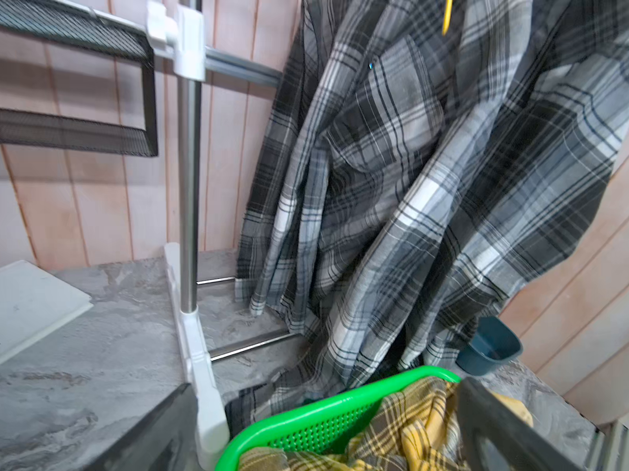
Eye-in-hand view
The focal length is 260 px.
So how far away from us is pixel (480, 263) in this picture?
about 30.9 centimetres
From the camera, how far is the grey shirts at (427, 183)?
about 25.2 centimetres
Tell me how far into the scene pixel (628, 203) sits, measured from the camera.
about 48.9 centimetres
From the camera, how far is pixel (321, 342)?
about 36.2 centimetres
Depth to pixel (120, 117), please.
about 44.9 centimetres
